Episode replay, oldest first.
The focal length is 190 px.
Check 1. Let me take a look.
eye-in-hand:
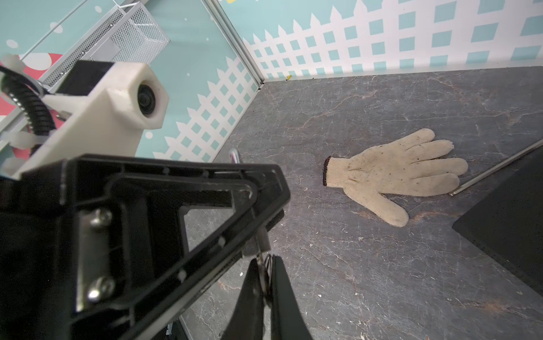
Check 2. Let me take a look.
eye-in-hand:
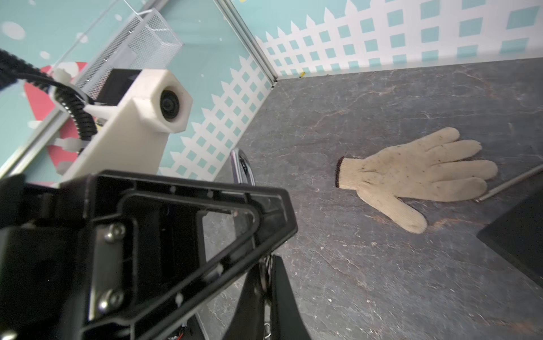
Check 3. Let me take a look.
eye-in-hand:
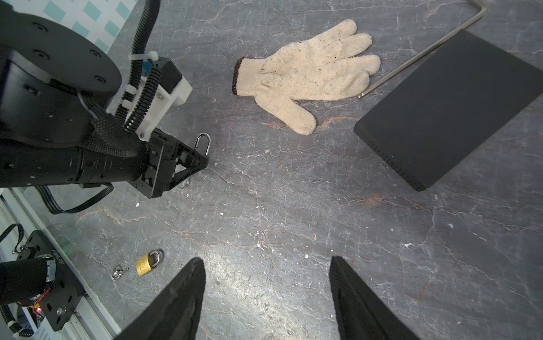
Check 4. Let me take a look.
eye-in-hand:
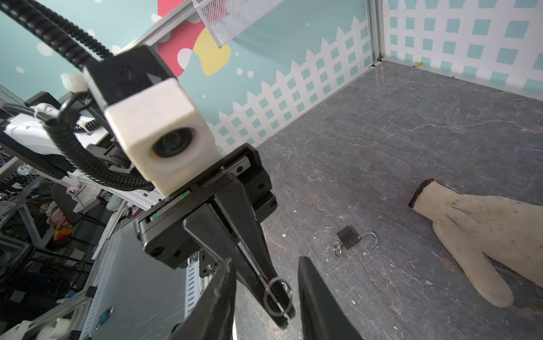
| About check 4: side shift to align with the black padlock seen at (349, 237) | 16.1cm to the right |
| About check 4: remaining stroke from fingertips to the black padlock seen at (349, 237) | 20.0cm |
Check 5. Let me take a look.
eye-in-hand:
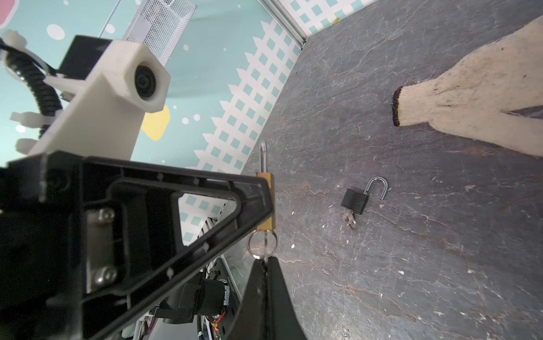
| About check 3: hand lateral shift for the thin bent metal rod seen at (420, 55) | 20.6cm to the right |
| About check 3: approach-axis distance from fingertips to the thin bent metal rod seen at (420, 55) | 21.8cm |
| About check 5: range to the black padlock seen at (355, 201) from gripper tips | 23.1cm |
